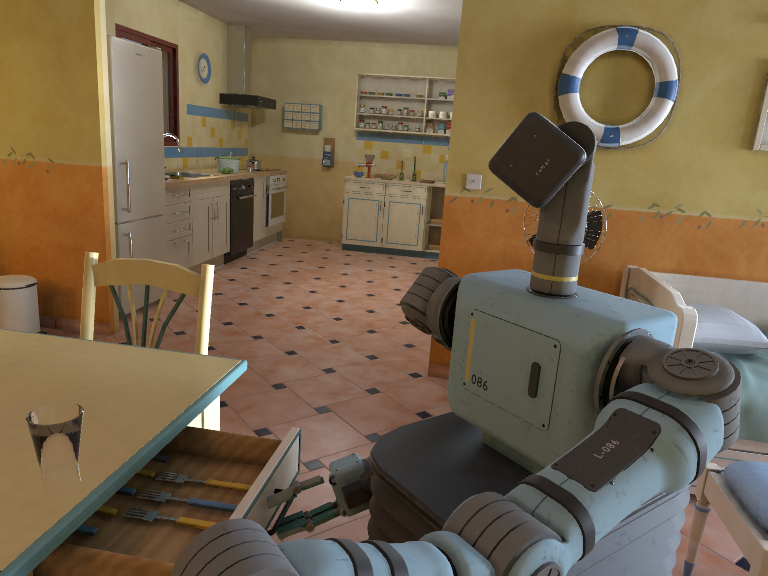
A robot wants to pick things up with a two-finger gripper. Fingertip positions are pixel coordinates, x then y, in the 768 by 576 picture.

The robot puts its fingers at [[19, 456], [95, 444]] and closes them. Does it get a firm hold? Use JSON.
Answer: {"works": false, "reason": "slips"}

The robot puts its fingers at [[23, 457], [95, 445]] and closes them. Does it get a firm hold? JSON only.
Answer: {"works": false, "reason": "misses"}

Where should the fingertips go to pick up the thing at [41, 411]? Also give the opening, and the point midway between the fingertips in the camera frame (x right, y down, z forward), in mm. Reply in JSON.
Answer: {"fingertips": [[19, 438], [92, 426]], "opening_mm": 90, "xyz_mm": [-467, 207, 824]}

